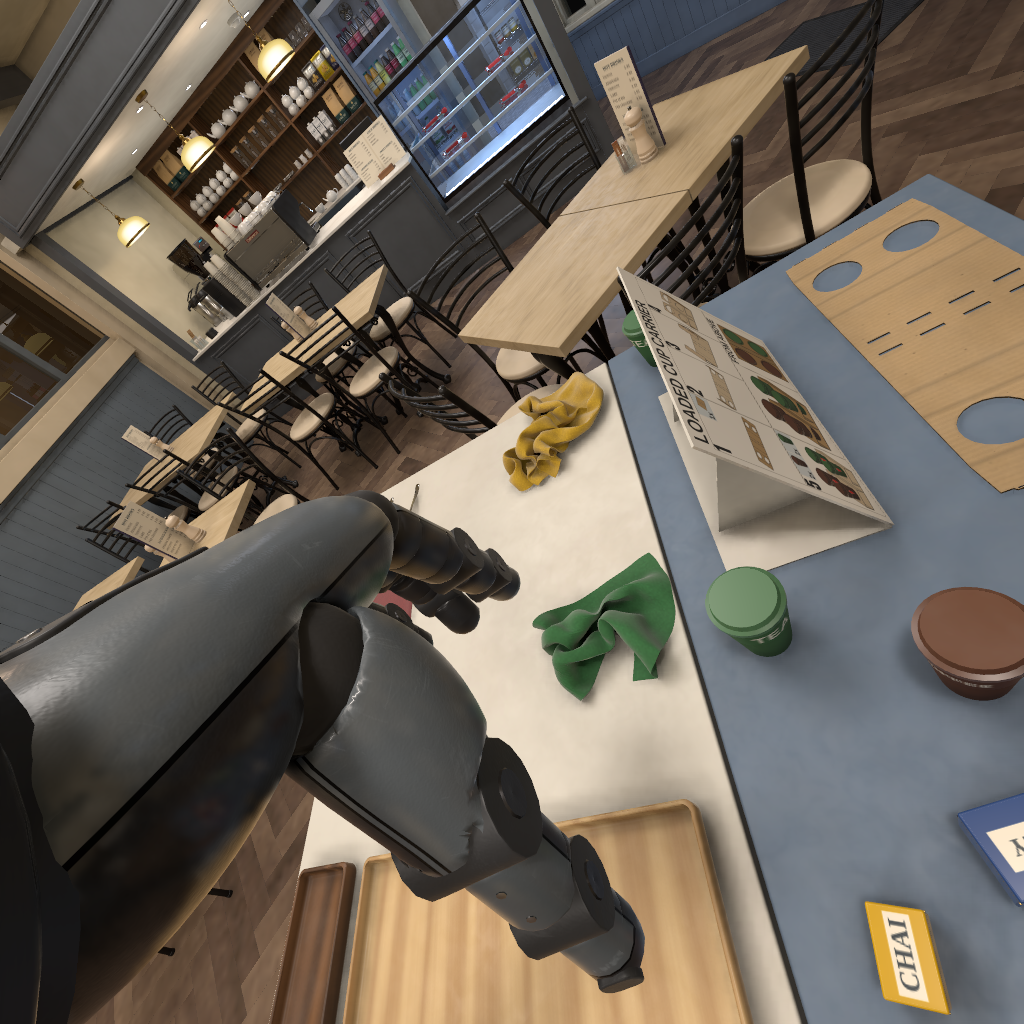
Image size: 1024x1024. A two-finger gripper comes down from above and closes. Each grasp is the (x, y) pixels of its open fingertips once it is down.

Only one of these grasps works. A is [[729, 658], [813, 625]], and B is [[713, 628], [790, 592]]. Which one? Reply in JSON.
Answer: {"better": "B", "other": "slips"}

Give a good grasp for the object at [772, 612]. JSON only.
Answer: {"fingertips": [[714, 628], [789, 590]]}

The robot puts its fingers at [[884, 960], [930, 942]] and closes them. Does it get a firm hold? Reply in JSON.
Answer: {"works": false, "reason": "too_narrow"}

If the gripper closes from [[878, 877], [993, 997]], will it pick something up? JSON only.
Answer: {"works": false, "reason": "slips"}

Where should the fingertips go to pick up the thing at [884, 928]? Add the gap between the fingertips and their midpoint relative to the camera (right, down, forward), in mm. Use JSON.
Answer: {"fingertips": [[861, 944], [957, 963]], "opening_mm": 61, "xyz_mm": [311, 348, 399]}

